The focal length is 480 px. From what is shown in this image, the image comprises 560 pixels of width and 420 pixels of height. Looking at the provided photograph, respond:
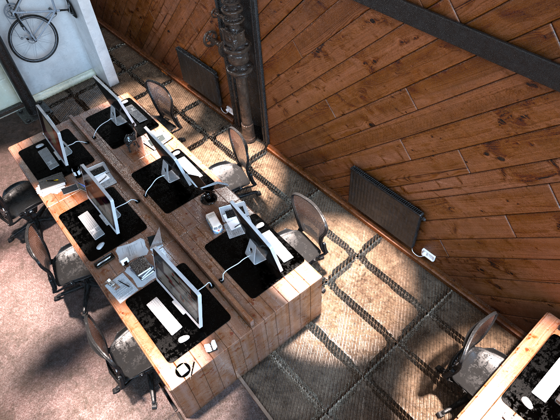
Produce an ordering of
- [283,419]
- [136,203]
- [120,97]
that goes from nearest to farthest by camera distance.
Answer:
[283,419] < [136,203] < [120,97]

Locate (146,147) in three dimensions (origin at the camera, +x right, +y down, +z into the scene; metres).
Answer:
(-1.68, -0.79, 6.13)

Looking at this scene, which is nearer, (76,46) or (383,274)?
(383,274)

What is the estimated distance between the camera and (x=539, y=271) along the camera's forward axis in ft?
14.3

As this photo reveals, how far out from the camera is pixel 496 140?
3.96 meters

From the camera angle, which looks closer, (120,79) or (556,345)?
(556,345)

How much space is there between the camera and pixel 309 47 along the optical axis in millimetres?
5149

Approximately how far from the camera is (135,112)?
21.5 feet

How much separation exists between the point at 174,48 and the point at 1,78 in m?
2.79

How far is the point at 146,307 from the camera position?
182 inches

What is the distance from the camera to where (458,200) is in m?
4.67

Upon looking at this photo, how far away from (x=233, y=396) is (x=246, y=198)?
2615 mm

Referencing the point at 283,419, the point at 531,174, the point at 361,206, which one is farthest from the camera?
the point at 361,206

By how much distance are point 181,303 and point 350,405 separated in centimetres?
189

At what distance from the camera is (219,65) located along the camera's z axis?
692 cm

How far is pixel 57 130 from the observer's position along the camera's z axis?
5564 mm

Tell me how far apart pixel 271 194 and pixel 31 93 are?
4622mm

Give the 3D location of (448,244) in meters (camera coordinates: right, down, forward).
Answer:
(1.79, 0.36, 5.14)

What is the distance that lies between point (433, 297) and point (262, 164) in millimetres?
2946

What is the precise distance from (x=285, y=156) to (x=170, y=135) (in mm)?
1609

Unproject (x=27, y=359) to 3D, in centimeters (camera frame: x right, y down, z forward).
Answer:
(-268, 158, 515)

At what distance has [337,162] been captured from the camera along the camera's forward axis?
19.4ft
